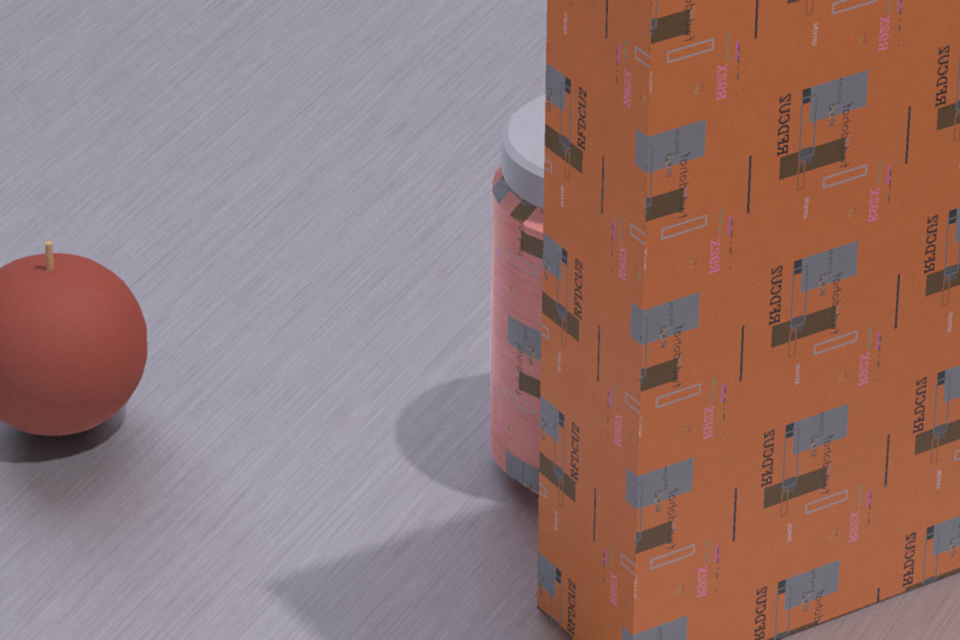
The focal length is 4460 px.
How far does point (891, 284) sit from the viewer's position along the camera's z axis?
4.476 ft

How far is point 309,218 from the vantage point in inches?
64.43

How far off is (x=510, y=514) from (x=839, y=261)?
0.177m

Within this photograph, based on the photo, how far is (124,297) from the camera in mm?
1492

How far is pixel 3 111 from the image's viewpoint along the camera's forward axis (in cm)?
170.5

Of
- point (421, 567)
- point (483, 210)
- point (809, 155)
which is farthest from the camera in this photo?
point (483, 210)

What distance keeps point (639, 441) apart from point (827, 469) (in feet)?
0.260

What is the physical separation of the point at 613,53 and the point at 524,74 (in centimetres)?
44.9

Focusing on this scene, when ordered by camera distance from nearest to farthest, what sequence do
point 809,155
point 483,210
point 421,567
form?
point 809,155 → point 421,567 → point 483,210

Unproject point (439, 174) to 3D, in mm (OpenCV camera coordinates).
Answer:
(-15, -54, 1665)

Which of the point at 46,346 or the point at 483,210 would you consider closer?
the point at 46,346

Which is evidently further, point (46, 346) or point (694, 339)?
point (46, 346)

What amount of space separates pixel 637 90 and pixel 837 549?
0.651 feet

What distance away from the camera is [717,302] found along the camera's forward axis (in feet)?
4.354

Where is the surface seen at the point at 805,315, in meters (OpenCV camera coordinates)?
(0.098, -0.001, 1.350)

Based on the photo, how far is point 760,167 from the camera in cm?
131.2

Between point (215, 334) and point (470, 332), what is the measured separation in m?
0.089

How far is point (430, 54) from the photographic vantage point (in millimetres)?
1748

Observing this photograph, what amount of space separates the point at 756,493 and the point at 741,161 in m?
0.121

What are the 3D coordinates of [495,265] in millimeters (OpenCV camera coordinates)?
(5, -18, 1450)

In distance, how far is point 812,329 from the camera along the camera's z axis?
1.354 metres

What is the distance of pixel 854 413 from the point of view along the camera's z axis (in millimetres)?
1381
